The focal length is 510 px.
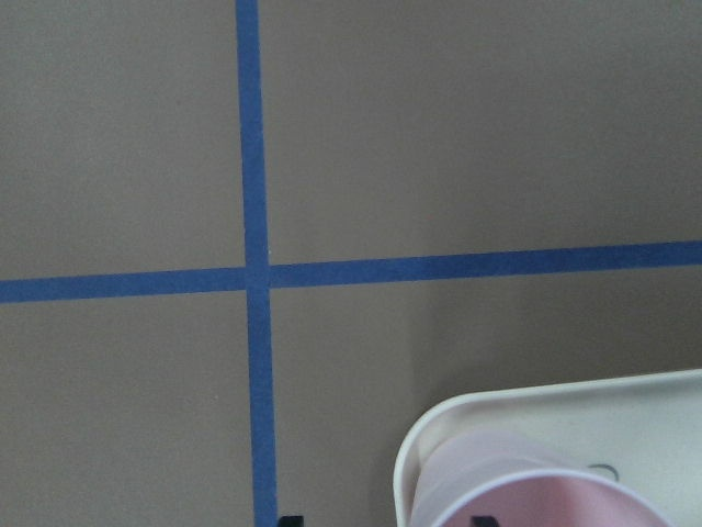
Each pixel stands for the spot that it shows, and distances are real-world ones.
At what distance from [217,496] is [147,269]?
0.101m

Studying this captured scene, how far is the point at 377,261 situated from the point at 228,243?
0.212 ft

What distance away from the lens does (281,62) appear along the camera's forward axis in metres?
0.222

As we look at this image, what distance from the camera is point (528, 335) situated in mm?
210

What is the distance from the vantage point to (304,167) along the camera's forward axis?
0.219 m

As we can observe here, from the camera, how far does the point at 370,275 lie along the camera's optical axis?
215 millimetres

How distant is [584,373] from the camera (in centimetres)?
20.8

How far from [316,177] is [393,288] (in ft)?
0.189

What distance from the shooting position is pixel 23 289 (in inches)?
8.79

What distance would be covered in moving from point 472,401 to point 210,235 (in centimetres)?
12.9

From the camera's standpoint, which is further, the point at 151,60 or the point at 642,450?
the point at 151,60

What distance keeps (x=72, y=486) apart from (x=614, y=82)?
0.287 meters

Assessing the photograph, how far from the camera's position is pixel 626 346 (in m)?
0.207

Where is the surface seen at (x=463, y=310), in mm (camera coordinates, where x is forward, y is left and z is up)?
(212, -47, -18)

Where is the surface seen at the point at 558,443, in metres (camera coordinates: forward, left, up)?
(0.203, -0.083, -0.070)

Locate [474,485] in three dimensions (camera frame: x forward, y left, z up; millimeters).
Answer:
(162, -39, -70)

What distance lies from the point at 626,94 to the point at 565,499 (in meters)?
0.166

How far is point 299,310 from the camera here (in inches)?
8.51

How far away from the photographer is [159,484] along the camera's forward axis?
21.5 cm
